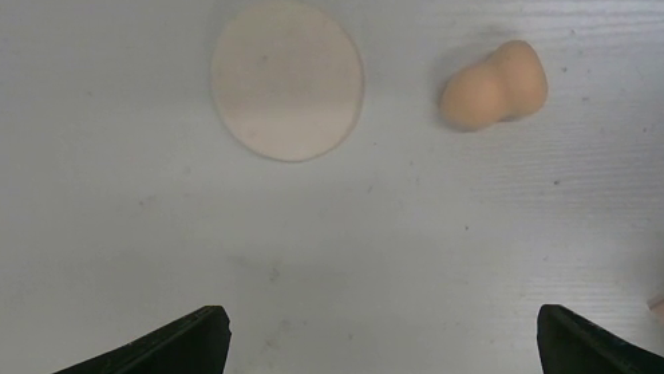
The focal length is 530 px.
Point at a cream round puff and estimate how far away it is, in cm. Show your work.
Location: (288, 79)
Edge pixels: (210, 80), (363, 80)
Size in the image = 363 - 210 = 153 px
True size ≈ 8.9 cm
Depth = focal length · true size / size in the image = 530 · 8.9 / 153 = 30.8 cm
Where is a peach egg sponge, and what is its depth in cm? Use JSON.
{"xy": [491, 87], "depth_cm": 26.5}
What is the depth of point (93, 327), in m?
0.365
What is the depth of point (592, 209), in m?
0.309
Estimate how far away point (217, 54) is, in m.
0.295
